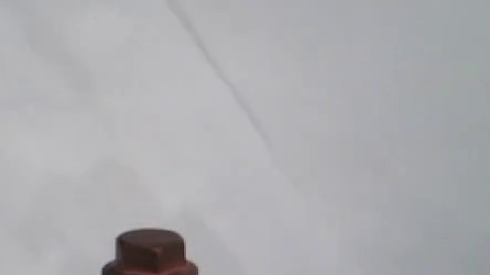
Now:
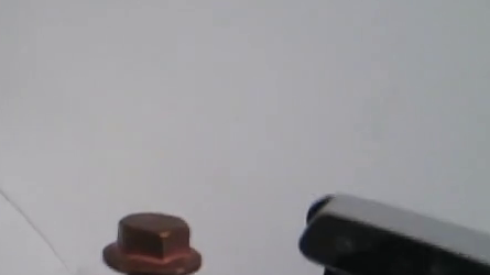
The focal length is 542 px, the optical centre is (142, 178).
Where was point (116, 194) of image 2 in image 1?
[304, 110]
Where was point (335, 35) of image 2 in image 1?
out of view
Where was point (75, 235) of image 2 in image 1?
[251, 151]
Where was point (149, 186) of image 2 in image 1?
[346, 105]
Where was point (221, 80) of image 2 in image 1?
out of view
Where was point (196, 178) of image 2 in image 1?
[408, 101]
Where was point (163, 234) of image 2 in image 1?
moved
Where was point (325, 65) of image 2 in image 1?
out of view
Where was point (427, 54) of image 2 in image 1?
out of view
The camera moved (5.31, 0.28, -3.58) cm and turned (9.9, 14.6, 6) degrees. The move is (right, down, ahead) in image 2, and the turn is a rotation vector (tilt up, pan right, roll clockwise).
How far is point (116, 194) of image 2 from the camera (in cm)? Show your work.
Match in image 1: (304, 110)
Lens distortion: small
Without the rotation = (304, 110) rotated by (-9.9, -14.6, -6) degrees = (158, 196)
Shift in x = 158 - 116 = 42 px
Pixels from centre = 158 - 142 = 16 px
Depth = (focal length * move right - pixels from centre * move ahead) / shift = (542 * 5.31 - 16 * (-3.58)) / 42 = (2878.02 - (-57.28)) / 42 = 2935.3 / 42 = 69.9 cm
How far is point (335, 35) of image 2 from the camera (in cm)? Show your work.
Match in image 1: out of view, so can't triangulate
Estimated depth ≈ 60.1 cm
